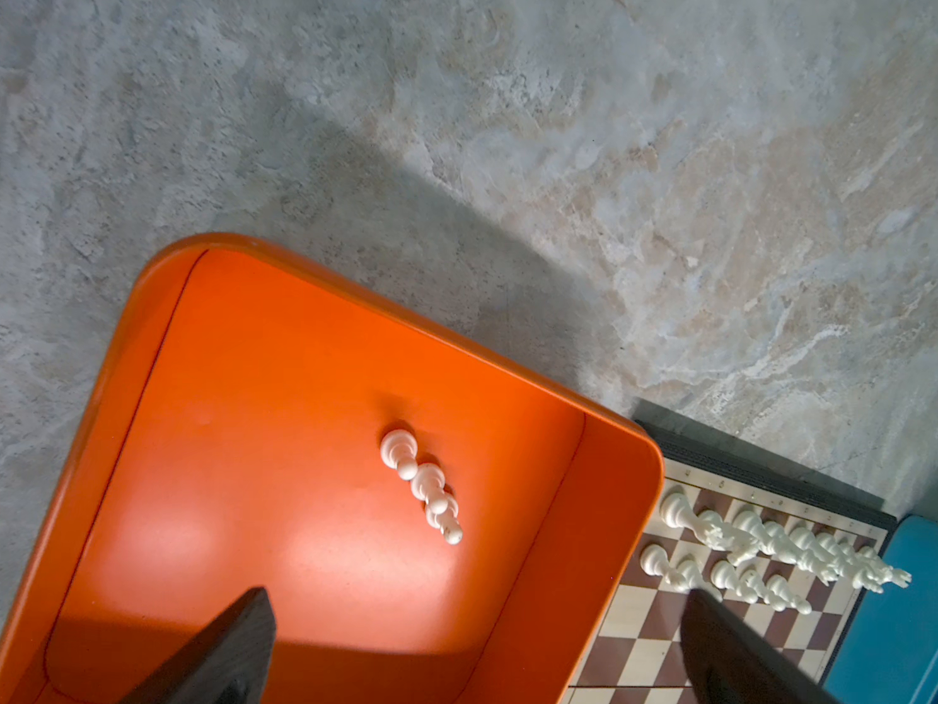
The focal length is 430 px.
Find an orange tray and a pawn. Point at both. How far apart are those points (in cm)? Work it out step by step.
Orange tray: at (226, 486), depth ≈ 16.6 cm
Pawn: at (398, 446), depth ≈ 17.9 cm
Difference across the image ≈ 6.6 cm
Depth difference = 17.9 - 16.6 = 1.3 cm
Total distance = √(difference across the image² + depth difference²) = √(6.6² + 1.3²) = 6.7 cm
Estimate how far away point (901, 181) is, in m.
0.270
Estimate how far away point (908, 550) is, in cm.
35.8
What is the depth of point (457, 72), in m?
0.165
